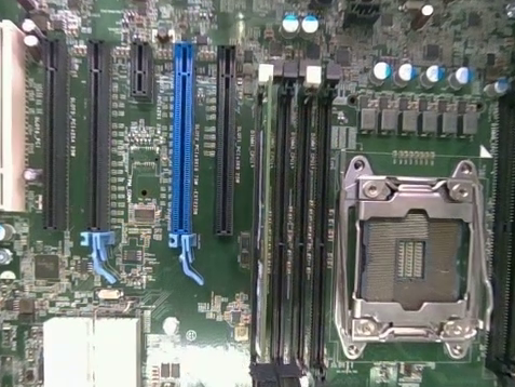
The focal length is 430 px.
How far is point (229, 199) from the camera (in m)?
0.21
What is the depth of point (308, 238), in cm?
21.4
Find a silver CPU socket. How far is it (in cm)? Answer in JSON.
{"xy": [411, 261], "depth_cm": 21.6}
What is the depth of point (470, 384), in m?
0.22
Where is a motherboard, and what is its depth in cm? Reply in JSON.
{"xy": [221, 179], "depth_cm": 21.0}
